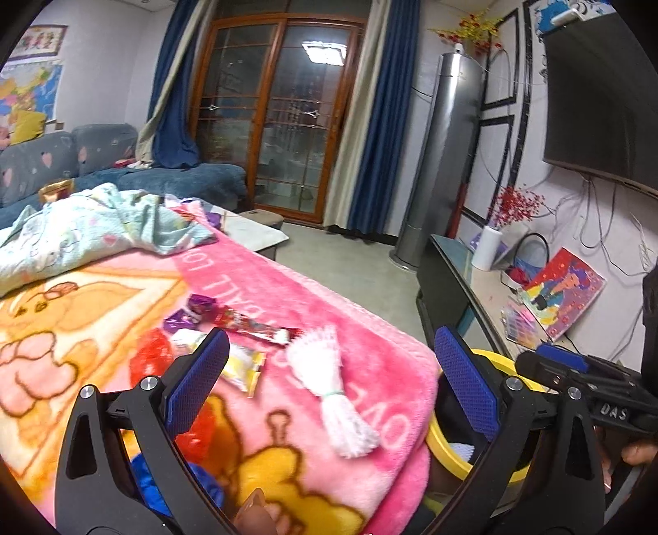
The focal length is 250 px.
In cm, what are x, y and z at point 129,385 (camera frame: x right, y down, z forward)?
(-20.2, 12.5, 17.3)

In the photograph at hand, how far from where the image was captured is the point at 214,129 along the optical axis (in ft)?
7.40

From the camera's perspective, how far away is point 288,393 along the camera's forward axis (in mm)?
229

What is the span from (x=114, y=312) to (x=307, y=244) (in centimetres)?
179.5

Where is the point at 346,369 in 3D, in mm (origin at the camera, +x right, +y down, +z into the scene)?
(20, 123, 272)

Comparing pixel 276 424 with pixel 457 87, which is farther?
pixel 457 87

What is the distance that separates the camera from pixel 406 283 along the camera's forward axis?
173.0cm

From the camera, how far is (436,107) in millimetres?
1517

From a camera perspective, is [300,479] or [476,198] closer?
[300,479]

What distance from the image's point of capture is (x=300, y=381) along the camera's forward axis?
246 millimetres

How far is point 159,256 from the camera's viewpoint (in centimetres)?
40.4

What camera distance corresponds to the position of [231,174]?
6.548 feet

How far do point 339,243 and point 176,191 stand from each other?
53.57 inches

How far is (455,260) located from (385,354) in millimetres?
916

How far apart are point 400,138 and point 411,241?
0.86 m

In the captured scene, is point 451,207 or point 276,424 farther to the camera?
point 451,207

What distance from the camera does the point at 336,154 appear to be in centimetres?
223.8
